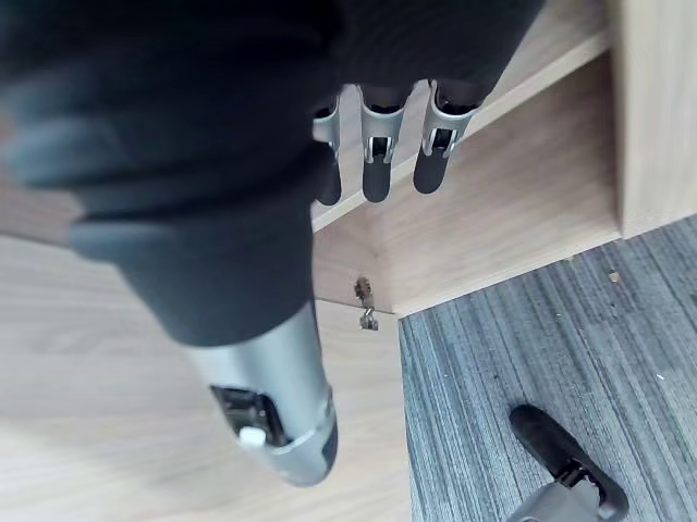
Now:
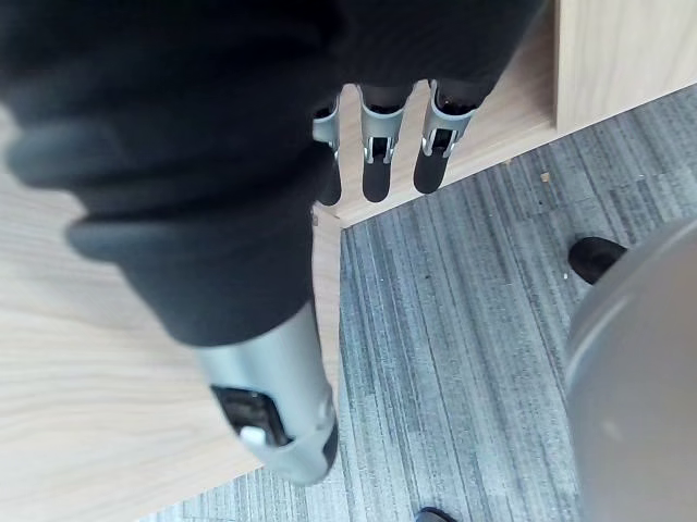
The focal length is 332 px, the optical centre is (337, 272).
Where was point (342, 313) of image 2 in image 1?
[406, 409]
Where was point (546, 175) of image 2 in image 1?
[615, 275]
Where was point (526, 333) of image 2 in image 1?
[616, 449]
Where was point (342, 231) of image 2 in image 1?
[398, 322]
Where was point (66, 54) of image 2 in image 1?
on the gripper
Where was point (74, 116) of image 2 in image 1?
on the gripper
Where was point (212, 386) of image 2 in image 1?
on the gripper
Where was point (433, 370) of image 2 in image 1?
[514, 482]
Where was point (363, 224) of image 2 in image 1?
[419, 315]
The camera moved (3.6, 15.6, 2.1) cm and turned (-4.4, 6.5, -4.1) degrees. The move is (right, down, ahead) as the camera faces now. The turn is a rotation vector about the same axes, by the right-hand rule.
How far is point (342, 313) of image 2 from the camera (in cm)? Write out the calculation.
Match in image 1: (406, 409)
Lens distortion: small
Corrected for the turn = (406, 409) rotated by (4.4, -6.5, 4.1) degrees = (358, 381)
Shift in y = 381 - 313 = 68 px
Pixels from centre = 381 - 272 = 109 px
Depth = (focal length * move down - pixels from centre * move ahead) / shift = (332 * 15.6 - 109 * 2.1) / 68 = (5179.2 - 228.9) / 68 = 4950.3 / 68 = 72.8 cm
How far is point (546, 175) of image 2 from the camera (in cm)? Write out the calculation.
Match in image 1: (615, 275)
Lens distortion: small
Corrected for the turn = (615, 275) rotated by (4.4, -6.5, 4.1) degrees = (556, 267)
Shift in y = 267 - 175 = 92 px
Pixels from centre = 267 - 272 = -5 px
Depth = (focal length * move down - pixels from centre * move ahead) / shift = (332 * 15.6 - (-5) * 2.1) / 92 = (5179.2 - (-10.5)) / 92 = 5189.7 / 92 = 56.4 cm
